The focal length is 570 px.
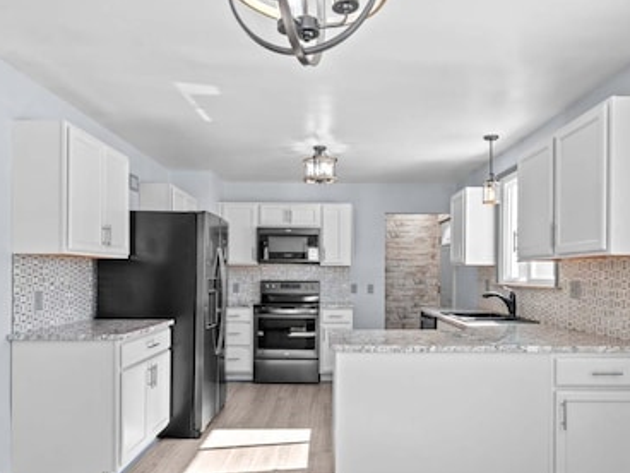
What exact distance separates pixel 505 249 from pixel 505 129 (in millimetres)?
1105

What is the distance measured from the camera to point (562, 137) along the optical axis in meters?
3.13

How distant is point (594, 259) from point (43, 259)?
11.0 ft

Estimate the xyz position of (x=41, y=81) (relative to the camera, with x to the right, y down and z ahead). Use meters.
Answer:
(-1.59, -0.90, 3.46)

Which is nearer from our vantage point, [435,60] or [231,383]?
[435,60]

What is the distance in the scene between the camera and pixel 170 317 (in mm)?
4222

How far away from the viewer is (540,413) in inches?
106

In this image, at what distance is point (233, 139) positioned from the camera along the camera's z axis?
479 centimetres

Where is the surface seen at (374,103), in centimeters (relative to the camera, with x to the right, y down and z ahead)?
(39, -85, 375)

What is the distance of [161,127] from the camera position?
446 cm

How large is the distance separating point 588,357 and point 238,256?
4.30 m

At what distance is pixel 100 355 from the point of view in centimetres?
313

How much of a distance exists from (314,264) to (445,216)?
2287mm

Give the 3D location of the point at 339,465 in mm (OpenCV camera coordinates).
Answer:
(121, 1108, 2687)

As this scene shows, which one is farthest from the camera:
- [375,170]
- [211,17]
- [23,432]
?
[375,170]

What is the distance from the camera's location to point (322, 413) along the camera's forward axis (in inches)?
191

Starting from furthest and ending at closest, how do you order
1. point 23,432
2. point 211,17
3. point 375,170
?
point 375,170, point 23,432, point 211,17

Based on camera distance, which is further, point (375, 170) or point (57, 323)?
point (375, 170)

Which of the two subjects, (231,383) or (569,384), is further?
(231,383)

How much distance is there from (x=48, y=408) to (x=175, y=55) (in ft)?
6.59

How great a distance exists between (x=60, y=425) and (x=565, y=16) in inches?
127

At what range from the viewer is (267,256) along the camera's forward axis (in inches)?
250

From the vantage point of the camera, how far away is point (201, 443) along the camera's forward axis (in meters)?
4.07
